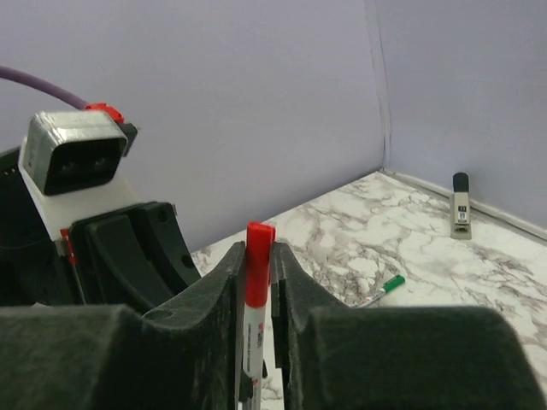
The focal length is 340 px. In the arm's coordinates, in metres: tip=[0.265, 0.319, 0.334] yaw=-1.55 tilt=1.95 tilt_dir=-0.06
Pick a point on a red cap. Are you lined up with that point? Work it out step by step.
Red cap: at (261, 235)
Spot straight below the gripper: (259, 247)
Gap right in the image: about 0.002 m
Gap up in the image: about 0.000 m
Image right, in the arm's axes = (cos(yaw), sin(yaw)) = (cos(-1.55), sin(-1.55)) = (0.021, -1.000)
Image up, in the arm's axes = (-sin(yaw), cos(yaw)) = (1.000, 0.021)
Move = gap right * image right + gap up * image up = 0.002 * (0.021, -1.000) + 0.000 * (1.000, 0.021) = (0.000, -0.002) m
New position = tip + move = (0.265, 0.319) + (0.000, -0.002) = (0.265, 0.317) m
Length of the move = sqrt(0.000^2 + (-0.002)^2) = 0.002 m
Lined up (within 0.02 m)? 0.002 < 0.02, so yes
